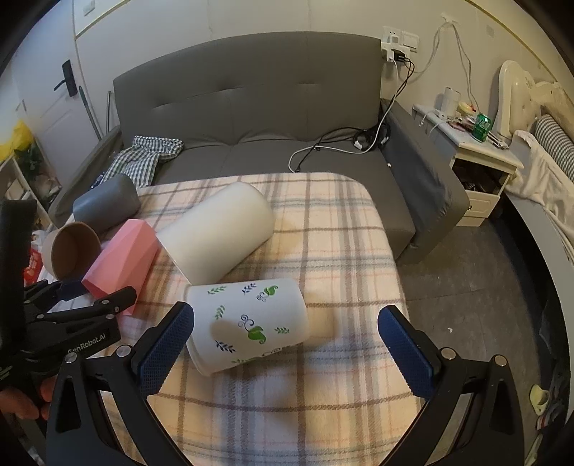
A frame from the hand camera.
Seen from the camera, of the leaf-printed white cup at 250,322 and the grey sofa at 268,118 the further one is the grey sofa.
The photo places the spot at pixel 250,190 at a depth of 197 millimeters.
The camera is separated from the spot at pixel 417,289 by 711 millimeters.
